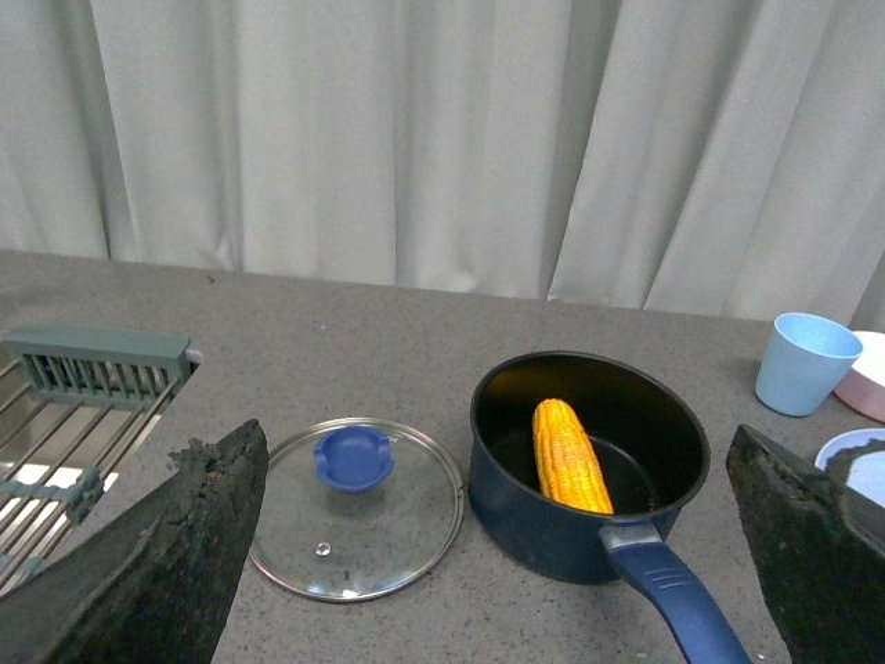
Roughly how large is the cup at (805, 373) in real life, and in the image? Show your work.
Real span ≈ 10.5 cm
Opposite edges: (792, 415), (824, 318)
Span in the image = √((824 - 792)² + (415 - 318)²) = 102 px
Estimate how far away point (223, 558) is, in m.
0.082
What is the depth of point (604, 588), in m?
0.383
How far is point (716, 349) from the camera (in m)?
0.650
